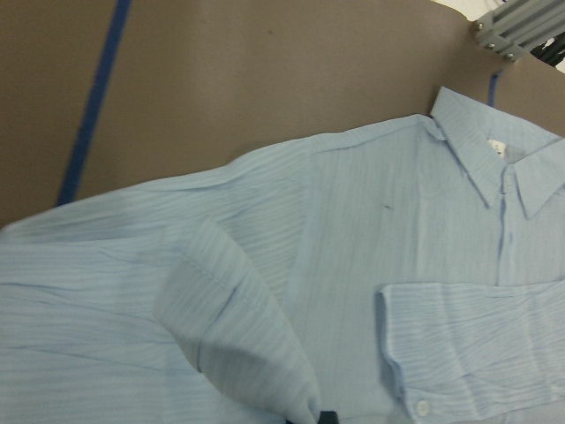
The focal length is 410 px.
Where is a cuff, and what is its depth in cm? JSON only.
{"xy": [255, 352], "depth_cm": 18.3}
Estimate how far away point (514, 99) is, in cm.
49.1
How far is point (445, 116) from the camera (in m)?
0.43
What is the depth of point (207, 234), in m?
0.24
